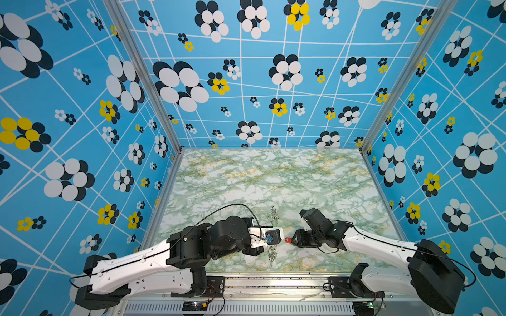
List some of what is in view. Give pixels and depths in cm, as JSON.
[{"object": "aluminium base rail", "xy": [256, 294], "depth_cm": 73.7}]
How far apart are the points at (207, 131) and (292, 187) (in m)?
0.598
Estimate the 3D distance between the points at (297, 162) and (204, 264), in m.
0.842
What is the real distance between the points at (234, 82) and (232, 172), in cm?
47.7
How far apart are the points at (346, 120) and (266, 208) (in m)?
0.671
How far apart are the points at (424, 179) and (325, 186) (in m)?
0.413
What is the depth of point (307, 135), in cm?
118.9
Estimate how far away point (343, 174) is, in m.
1.100
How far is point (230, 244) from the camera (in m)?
0.422
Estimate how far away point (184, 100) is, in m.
1.005
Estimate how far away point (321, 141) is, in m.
1.229
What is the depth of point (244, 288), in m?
0.760
